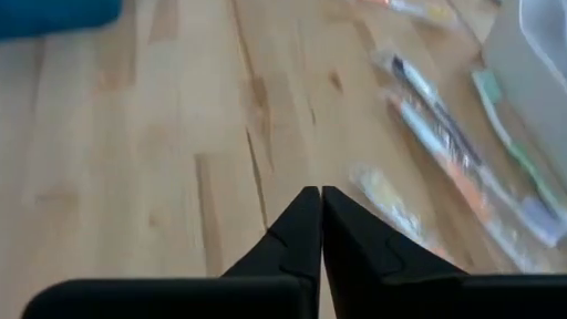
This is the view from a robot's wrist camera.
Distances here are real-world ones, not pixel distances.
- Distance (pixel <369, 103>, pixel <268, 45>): 109 mm.
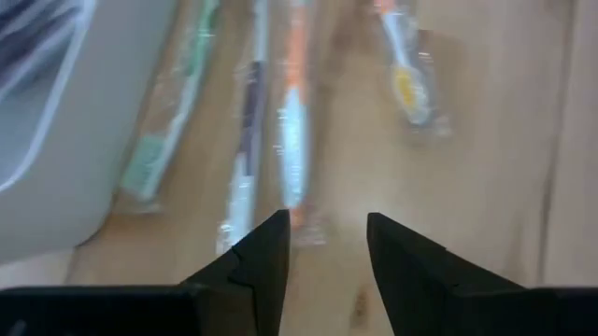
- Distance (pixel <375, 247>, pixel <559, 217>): 120 mm.
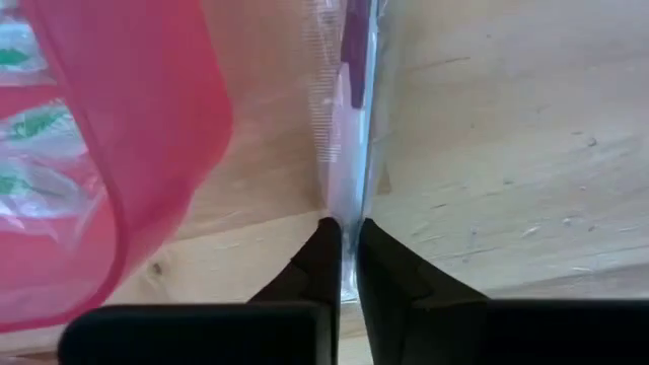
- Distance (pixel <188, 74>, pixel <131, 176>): 41 mm.
